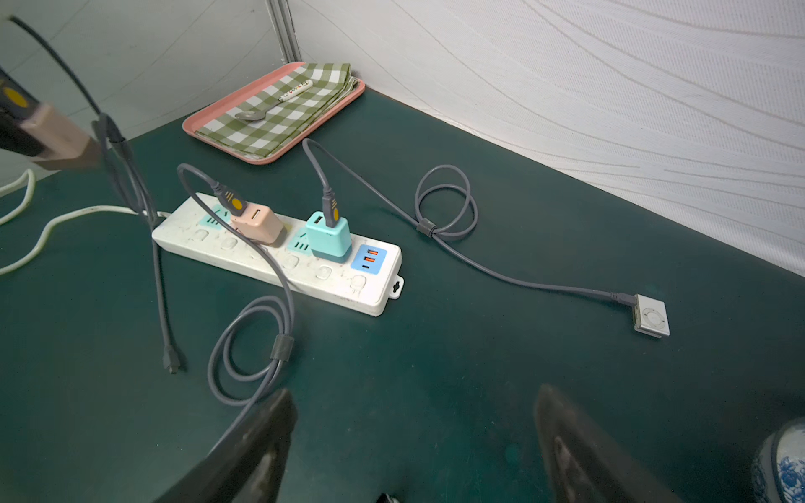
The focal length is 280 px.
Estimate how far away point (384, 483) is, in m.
0.234
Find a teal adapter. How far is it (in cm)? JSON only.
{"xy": [331, 239], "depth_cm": 30.3}
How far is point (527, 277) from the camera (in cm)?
36.0
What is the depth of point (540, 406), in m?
0.096
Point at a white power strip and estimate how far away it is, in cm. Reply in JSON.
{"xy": [359, 285], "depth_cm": 31.5}
